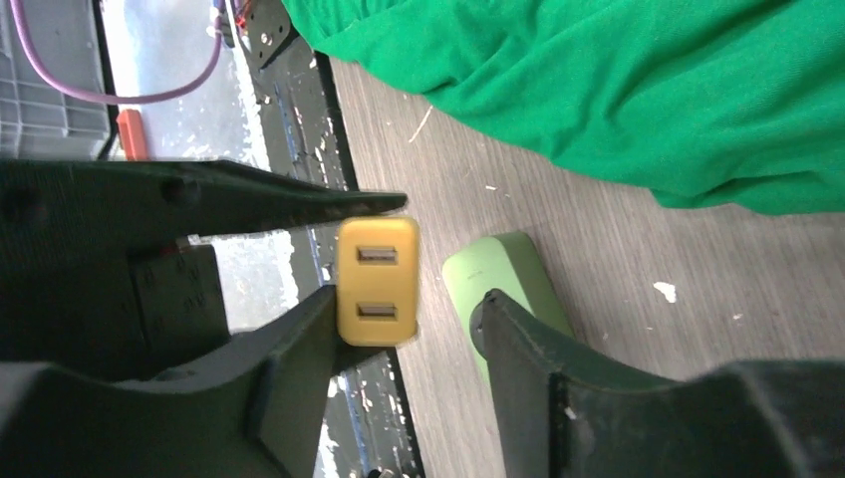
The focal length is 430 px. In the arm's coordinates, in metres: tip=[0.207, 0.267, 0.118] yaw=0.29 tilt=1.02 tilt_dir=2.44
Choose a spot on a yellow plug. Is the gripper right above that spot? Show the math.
Yellow plug: at (377, 239)
Where the gripper would land: (408, 296)
Gap right in the image ≈ 0.002 m
Gap up in the image ≈ 0.020 m
Image right, in the arm's axes = (cos(yaw), sin(yaw)) = (cos(0.29), sin(0.29)) = (0.958, 0.286)
Image up, in the arm's axes = (-sin(yaw), cos(yaw)) = (-0.286, 0.958)
Move = gap right × image right + gap up × image up = 0.002 × (0.958, 0.286) + 0.020 × (-0.286, 0.958) = (-0.004, 0.020) m
New position = tip + move = (0.207, 0.267) + (-0.004, 0.020) = (0.203, 0.287) m
Distance to move = √((-0.004)² + 0.020²) = 0.02040 m
Lined up (within 0.02 m)? 0.02040 ≥ 0.02, so no
